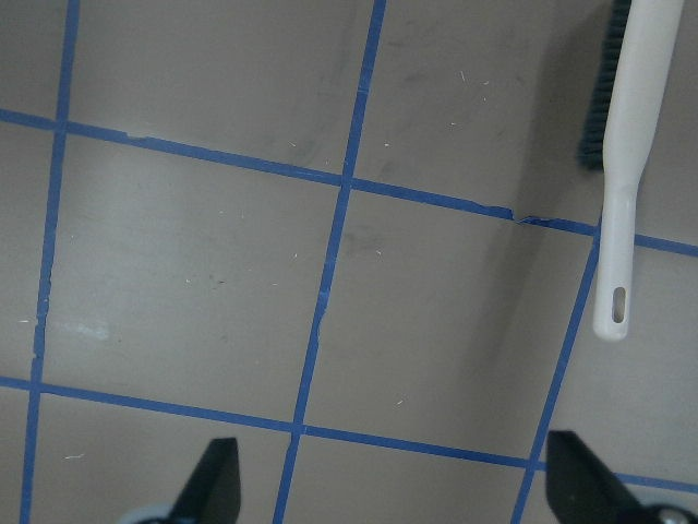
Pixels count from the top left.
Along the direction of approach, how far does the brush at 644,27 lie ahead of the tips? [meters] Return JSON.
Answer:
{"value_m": 0.242}
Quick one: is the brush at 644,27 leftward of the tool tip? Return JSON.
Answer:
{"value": false}
